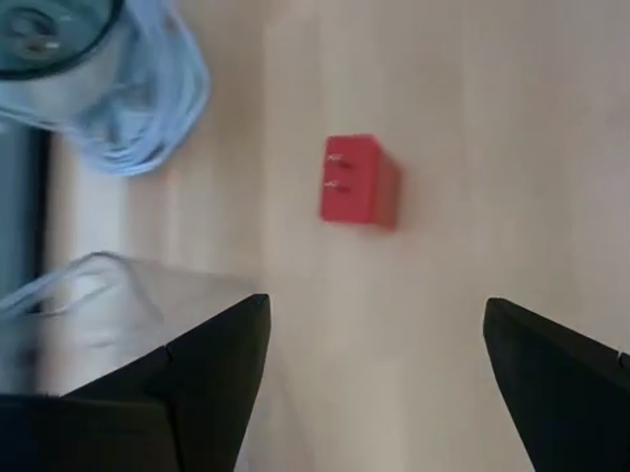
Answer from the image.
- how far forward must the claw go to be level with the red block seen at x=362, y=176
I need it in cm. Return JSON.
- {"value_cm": 11.6}
